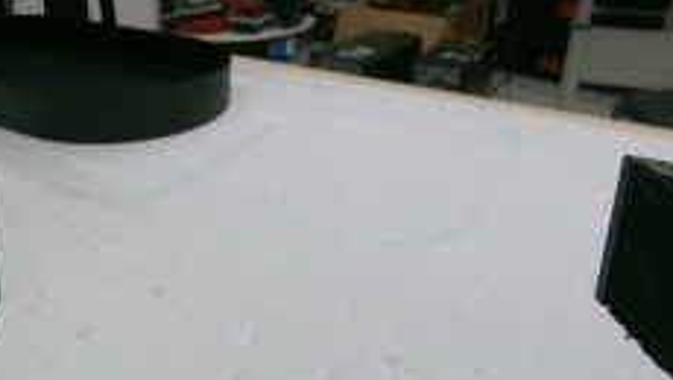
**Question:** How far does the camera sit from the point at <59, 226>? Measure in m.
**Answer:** 0.264 m.

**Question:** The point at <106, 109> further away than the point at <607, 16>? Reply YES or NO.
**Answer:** NO.

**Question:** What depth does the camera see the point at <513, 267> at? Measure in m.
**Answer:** 0.262 m.

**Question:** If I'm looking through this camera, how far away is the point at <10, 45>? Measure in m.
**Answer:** 0.533 m.

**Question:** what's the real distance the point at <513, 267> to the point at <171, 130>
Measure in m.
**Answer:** 0.204 m.

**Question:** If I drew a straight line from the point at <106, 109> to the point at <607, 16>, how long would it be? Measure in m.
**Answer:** 2.578 m.

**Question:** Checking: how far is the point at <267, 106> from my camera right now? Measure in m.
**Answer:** 0.422 m.

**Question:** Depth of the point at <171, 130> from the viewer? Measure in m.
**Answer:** 0.364 m.

